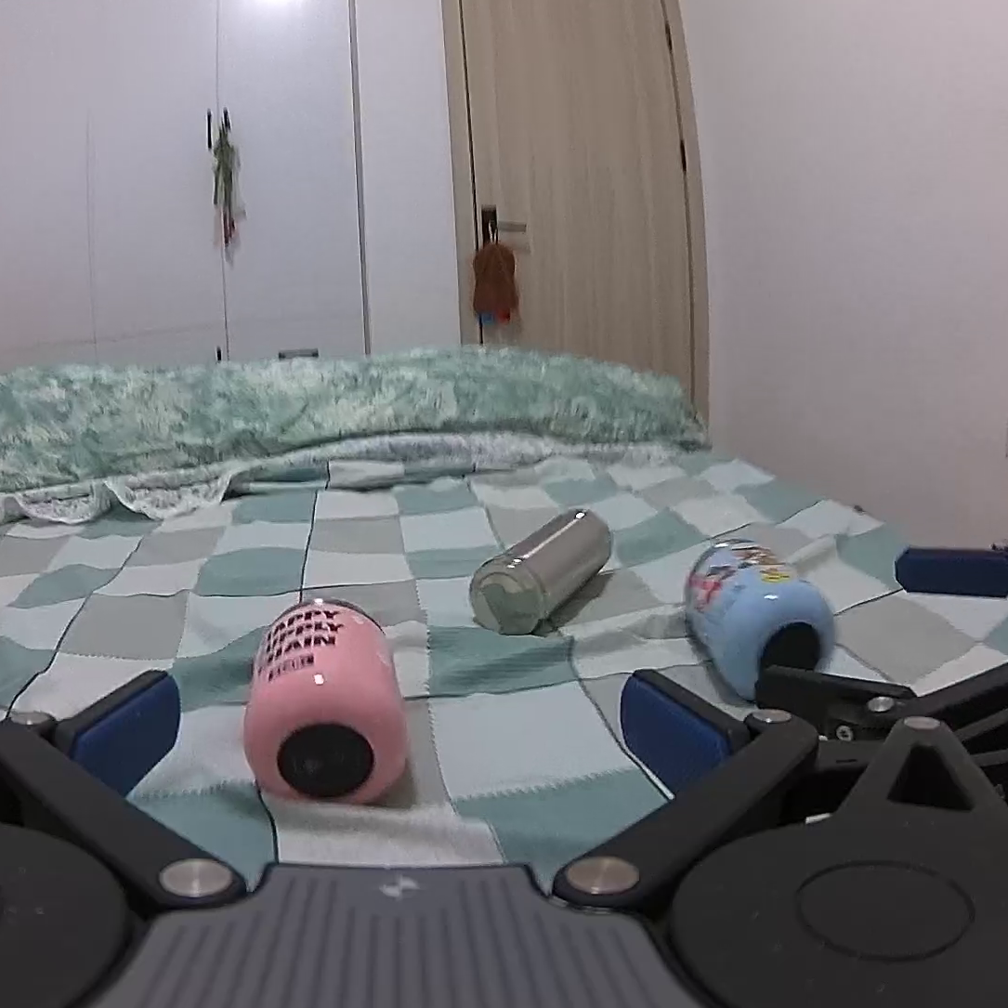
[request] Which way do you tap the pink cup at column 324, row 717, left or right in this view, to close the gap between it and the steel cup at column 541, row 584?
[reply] Right
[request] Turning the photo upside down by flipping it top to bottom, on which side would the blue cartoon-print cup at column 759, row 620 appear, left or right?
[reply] Right
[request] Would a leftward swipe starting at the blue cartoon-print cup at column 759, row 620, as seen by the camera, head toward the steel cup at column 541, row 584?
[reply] Yes
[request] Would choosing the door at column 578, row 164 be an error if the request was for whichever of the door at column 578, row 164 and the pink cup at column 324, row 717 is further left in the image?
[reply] Yes
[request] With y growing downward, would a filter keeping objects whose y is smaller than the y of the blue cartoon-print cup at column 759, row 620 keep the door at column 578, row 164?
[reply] Yes
